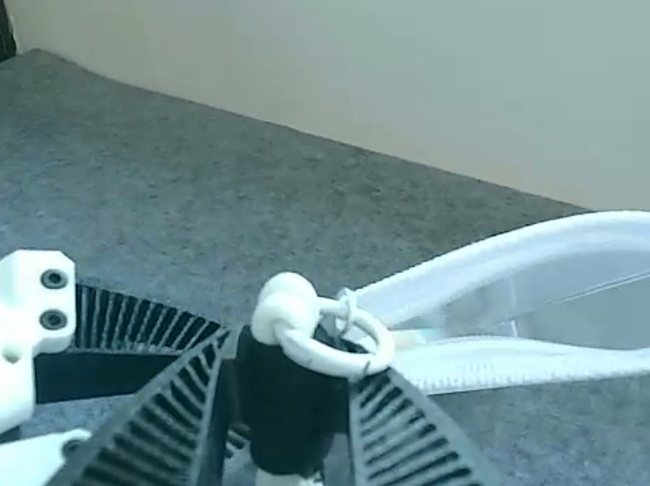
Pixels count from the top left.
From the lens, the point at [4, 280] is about 5.4 inches away.
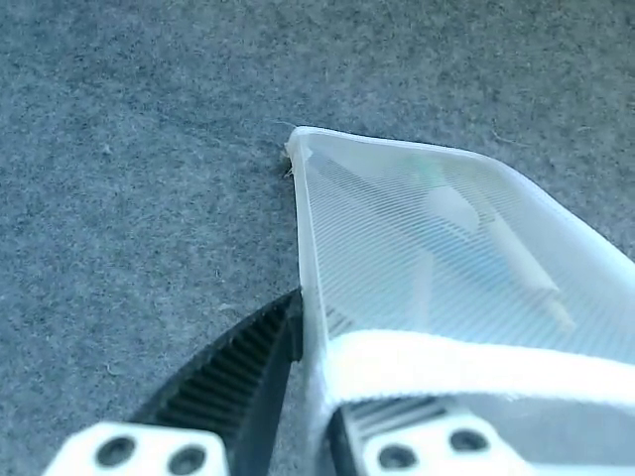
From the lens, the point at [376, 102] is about 11.3 inches away.
